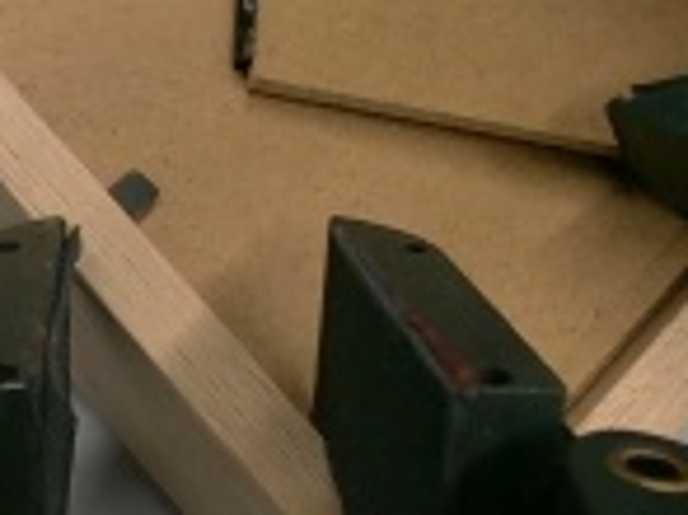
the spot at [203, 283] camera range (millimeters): 106
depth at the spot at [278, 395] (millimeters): 99
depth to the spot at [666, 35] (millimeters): 153
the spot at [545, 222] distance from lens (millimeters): 130
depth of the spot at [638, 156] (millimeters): 132
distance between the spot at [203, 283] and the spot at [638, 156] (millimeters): 57
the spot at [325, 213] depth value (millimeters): 116
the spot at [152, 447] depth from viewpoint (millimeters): 106
